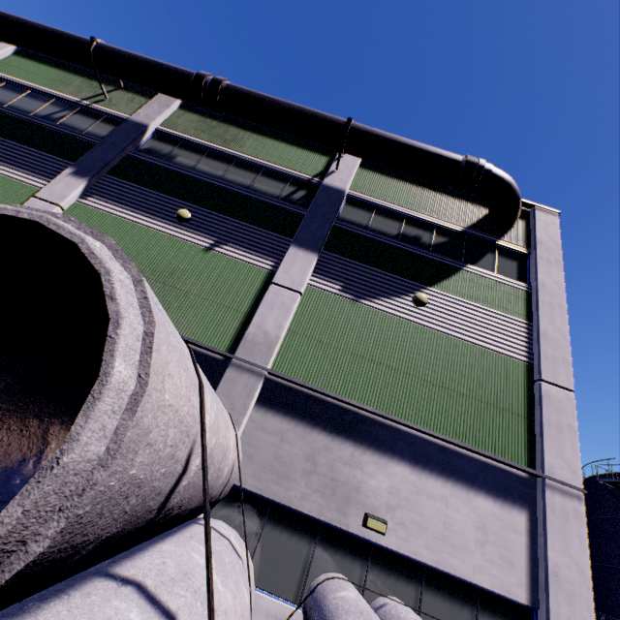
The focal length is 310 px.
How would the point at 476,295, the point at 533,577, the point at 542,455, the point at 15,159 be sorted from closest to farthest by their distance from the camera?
the point at 533,577 < the point at 542,455 < the point at 476,295 < the point at 15,159

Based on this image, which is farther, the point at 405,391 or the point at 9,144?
the point at 9,144

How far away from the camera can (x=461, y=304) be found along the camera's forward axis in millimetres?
9750

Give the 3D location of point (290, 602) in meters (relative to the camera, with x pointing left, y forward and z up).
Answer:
(0.38, 5.99, -5.65)

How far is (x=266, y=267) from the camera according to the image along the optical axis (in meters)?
9.60

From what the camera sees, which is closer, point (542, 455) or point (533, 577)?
point (533, 577)

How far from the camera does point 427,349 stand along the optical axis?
8.86 meters

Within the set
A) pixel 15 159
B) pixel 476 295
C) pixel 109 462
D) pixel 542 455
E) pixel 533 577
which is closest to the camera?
pixel 109 462

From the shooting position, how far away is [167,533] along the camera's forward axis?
390 centimetres

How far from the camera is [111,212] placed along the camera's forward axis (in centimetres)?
997

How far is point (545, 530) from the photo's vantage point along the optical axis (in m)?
6.80

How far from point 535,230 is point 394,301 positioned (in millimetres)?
6691

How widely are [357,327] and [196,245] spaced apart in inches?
221

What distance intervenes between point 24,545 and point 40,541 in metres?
0.05

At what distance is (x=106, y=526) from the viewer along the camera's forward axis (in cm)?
154

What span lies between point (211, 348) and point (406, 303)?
19.1ft

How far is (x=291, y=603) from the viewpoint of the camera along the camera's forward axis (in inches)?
235

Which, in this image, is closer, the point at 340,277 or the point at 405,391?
the point at 405,391

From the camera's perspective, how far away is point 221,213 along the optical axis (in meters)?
10.5

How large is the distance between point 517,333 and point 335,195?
7494mm

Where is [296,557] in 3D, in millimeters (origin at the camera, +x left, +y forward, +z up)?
(268, 6355, -5074)

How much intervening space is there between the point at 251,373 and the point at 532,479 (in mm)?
7272

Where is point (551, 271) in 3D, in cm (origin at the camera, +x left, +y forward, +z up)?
(-825, 1058, 131)
